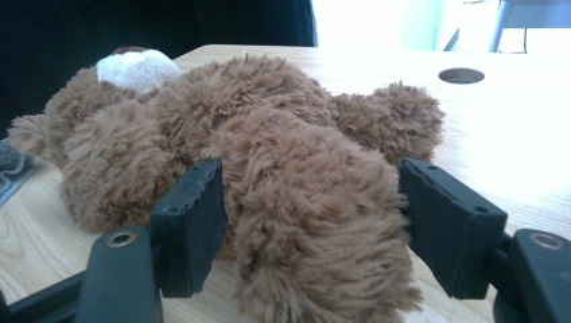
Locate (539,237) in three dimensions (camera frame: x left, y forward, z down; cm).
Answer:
(-5.5, 6.3, 1.7)

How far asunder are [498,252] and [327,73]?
401 millimetres

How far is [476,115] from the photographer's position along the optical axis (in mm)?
291

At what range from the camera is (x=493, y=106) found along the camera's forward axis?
0.297 meters

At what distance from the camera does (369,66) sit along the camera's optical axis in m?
0.431

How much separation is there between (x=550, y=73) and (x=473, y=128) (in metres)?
0.153

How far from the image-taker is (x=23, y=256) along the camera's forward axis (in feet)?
0.783

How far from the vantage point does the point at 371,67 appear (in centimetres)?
42.7

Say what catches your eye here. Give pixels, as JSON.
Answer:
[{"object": "teddy bear", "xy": [270, 121]}]

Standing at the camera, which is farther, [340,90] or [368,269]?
[340,90]

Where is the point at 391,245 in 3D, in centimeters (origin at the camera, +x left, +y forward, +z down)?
(-3.0, 8.1, 2.3)

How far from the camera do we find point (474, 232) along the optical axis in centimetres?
6.6

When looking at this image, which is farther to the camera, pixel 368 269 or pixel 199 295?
pixel 199 295

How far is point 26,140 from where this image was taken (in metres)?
0.266

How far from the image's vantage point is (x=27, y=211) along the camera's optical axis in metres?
0.287

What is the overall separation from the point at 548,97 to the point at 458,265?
33.0 cm

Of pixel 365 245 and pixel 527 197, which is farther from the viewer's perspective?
pixel 527 197

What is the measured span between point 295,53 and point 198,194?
508mm
